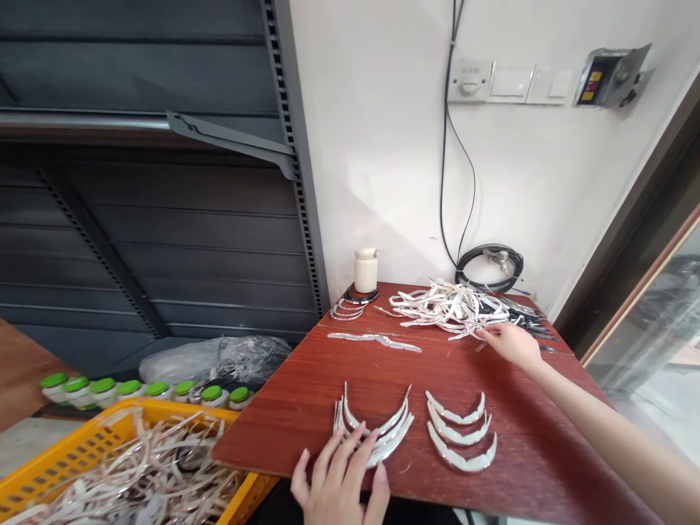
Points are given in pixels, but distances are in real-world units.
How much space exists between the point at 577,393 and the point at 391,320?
38.3 centimetres

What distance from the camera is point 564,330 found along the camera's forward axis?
1.912ft

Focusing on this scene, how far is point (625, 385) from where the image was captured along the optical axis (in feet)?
2.266

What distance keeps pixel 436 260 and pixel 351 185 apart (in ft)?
1.256

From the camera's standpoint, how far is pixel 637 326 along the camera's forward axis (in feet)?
1.582

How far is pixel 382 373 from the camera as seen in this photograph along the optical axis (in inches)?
16.48

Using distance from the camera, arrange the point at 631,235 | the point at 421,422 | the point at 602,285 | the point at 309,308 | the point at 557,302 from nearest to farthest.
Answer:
1. the point at 421,422
2. the point at 631,235
3. the point at 602,285
4. the point at 557,302
5. the point at 309,308

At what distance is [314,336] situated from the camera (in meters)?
0.545

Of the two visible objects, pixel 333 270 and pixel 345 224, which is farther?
pixel 333 270

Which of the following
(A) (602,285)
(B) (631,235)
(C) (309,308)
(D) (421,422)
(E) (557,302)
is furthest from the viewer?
(C) (309,308)

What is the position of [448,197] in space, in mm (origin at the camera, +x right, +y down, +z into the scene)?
(264, -238, 584)

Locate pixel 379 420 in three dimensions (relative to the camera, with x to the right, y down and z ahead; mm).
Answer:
(44, 312, 339)

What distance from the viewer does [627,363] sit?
505 mm

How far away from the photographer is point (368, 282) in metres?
0.719

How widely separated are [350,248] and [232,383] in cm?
70.7

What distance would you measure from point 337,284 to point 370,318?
0.952ft

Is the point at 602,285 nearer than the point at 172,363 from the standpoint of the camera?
Yes

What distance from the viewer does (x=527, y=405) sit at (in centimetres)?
31.3

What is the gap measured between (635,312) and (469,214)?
60.4 centimetres

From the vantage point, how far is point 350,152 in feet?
1.955

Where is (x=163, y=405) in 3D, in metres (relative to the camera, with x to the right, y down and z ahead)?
(-0.438, 0.464, 0.687)

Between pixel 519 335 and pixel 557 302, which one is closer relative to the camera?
pixel 519 335

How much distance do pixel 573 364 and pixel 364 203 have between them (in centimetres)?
70.4
